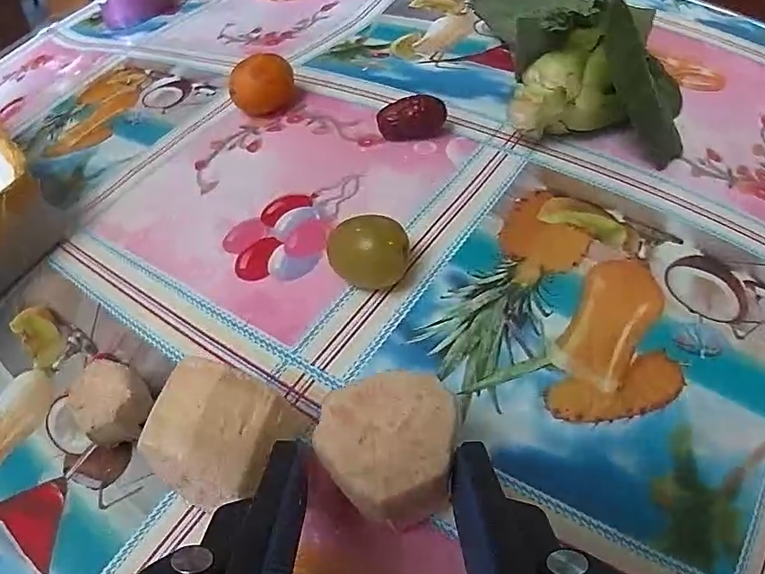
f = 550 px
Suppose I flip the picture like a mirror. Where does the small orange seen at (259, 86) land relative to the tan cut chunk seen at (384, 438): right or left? Right
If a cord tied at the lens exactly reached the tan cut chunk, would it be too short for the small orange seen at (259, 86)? Yes
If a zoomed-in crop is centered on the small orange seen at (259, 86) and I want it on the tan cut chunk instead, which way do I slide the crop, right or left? Right
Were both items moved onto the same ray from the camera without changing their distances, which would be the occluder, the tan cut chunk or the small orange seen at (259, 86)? The tan cut chunk
